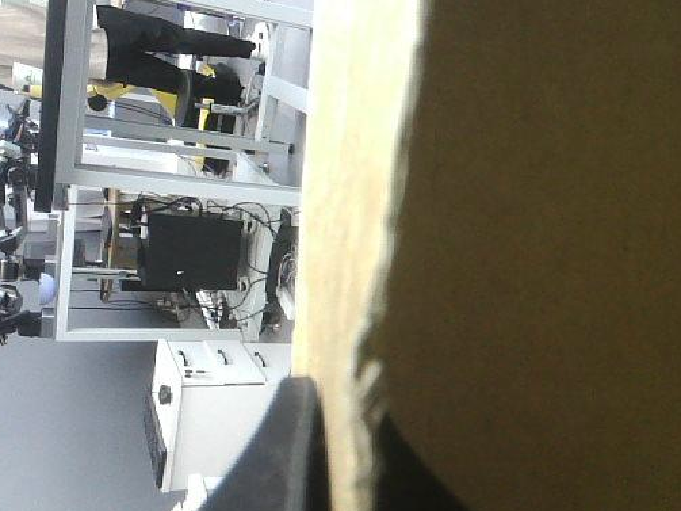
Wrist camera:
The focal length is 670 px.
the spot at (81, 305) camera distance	356 centimetres
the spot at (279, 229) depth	343 centimetres
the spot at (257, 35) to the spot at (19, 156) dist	159 centimetres
